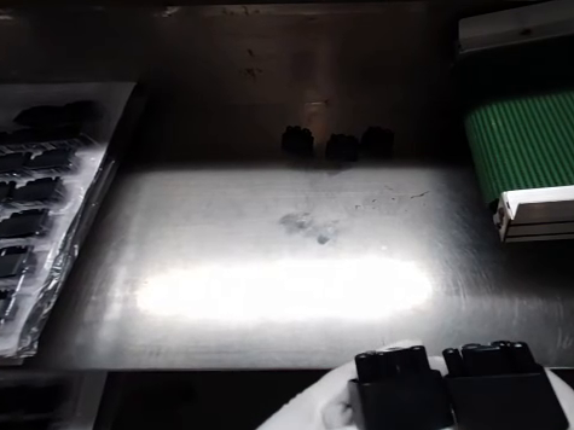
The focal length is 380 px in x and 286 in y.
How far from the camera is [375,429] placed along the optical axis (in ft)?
0.641

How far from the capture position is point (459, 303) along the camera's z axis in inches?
18.22

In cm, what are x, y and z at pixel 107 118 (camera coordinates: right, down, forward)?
(-27.6, -20.3, 62.4)

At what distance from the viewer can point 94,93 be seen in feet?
2.103

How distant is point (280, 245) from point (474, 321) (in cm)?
27.3

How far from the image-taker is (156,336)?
49.6 centimetres

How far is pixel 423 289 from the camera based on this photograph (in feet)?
1.562

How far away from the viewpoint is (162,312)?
0.514 m

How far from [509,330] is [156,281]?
44.5 centimetres

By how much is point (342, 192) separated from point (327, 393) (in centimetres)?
40.2

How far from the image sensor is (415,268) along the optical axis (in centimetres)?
49.2

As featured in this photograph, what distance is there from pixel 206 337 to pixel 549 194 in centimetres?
42.8

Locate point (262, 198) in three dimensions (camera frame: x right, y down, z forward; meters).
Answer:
(-0.035, -0.035, 0.591)

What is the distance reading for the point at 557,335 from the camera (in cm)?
43.1

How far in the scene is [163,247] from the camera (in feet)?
1.873

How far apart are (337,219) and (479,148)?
0.748 feet

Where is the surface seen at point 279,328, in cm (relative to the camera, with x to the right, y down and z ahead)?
(-0.7, 17.6, 47.3)

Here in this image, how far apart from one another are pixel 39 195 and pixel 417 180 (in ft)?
1.698
